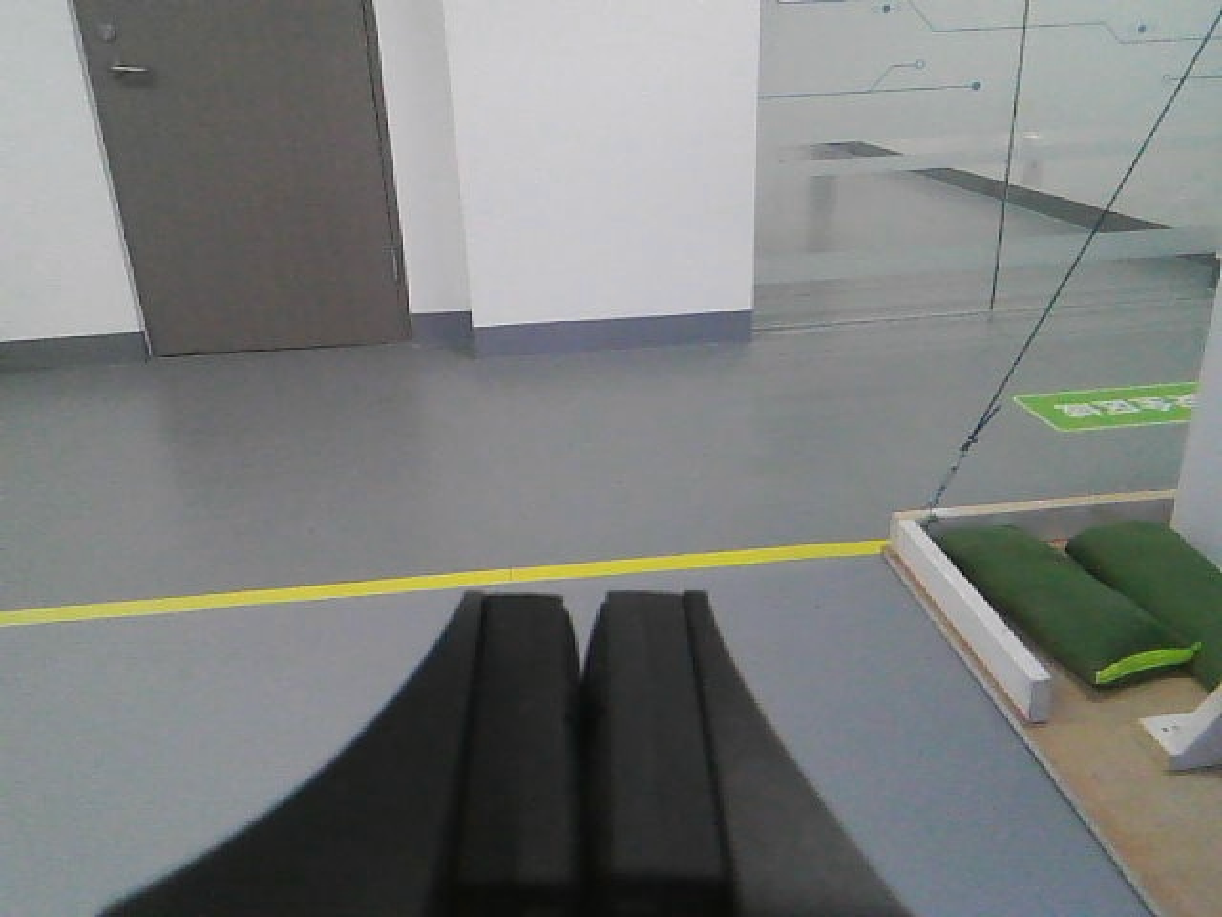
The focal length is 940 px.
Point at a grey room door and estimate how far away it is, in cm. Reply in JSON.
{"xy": [239, 172], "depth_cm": 314.0}
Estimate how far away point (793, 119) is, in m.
3.081
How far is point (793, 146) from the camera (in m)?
3.110
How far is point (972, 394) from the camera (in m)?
2.652
